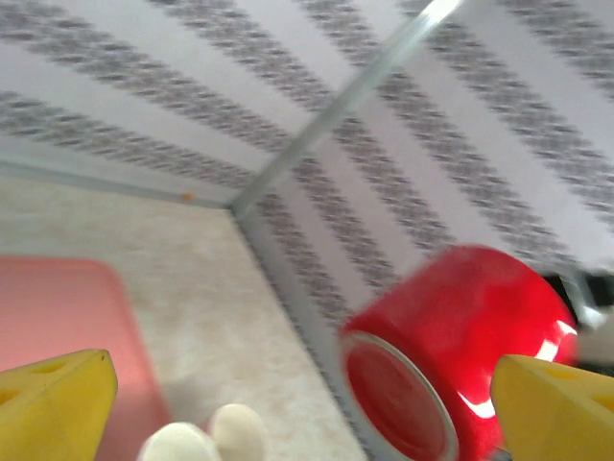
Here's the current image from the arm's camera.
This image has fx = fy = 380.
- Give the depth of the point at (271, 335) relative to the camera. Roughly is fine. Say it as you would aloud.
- Seventy-four centimetres.
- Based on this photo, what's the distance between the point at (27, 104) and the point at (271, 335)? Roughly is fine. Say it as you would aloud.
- Fifty-four centimetres.
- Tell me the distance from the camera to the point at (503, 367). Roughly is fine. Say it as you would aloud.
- Nine centimetres.
